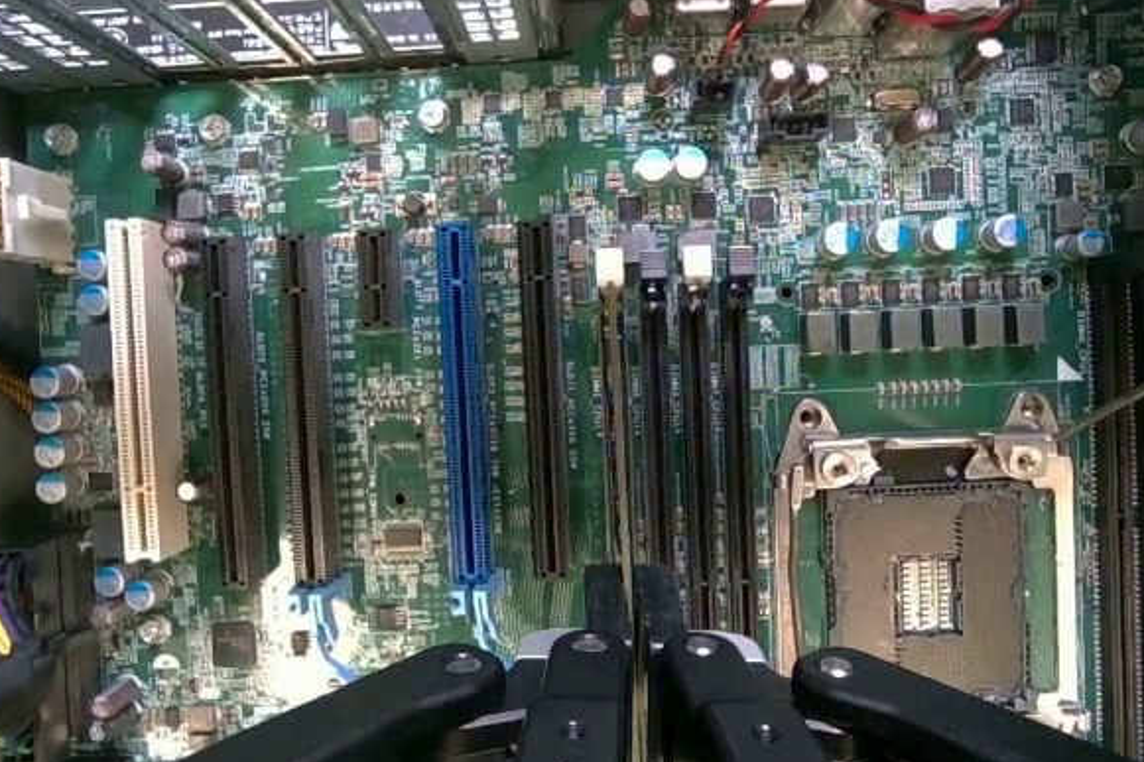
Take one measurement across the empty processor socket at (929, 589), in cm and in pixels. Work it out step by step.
True span: about 4.9 cm
Endpoints: (831, 589), (1022, 589)
Span in pixels = 1022 - 831 = 191 px
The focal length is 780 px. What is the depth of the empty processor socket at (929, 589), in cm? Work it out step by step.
Distance from the camera = focal length * true span / span in pixels = 780 * 4.9 / 191 = 20.0 cm
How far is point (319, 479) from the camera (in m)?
0.20
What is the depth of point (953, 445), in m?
0.20
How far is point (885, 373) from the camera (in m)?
0.20
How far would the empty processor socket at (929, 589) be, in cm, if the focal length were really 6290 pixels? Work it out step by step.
Distance from the camera = focal length * true span / span in pixels = 6290 * 4.9 / 191 = 161.4 cm
